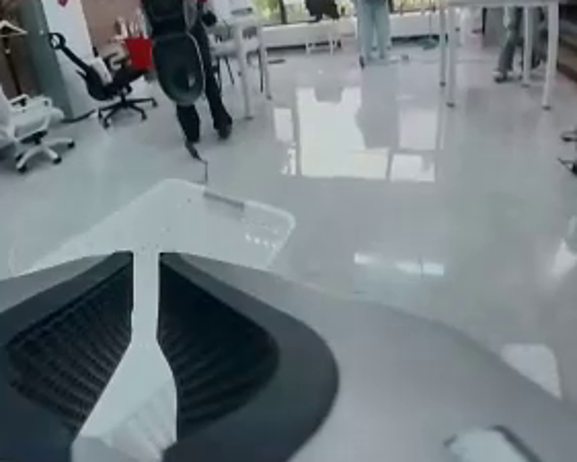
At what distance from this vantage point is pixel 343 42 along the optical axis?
4135mm

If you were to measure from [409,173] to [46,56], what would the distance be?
3397 mm

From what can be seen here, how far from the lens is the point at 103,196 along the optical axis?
1.64 metres

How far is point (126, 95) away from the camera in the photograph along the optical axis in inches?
105.62

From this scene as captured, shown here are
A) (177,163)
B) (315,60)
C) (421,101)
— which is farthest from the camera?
(315,60)

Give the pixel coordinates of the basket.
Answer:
(177, 212)

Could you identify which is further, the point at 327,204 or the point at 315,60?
the point at 315,60

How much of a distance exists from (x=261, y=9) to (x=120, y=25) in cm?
241.3

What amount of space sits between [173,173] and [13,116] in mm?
1377

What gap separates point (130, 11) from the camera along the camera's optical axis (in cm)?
352.2

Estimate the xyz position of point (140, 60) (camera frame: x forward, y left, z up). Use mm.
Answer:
(3092, 1716, 2025)

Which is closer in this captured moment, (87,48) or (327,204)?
(327,204)

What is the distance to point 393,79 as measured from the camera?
2894 millimetres

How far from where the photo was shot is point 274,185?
5.622ft

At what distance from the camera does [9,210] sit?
148.1 cm

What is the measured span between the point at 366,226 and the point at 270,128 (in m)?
1.18

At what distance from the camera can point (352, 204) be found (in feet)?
5.18

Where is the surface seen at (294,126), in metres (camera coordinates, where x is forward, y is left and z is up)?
(2.268, -0.073, 0.739)
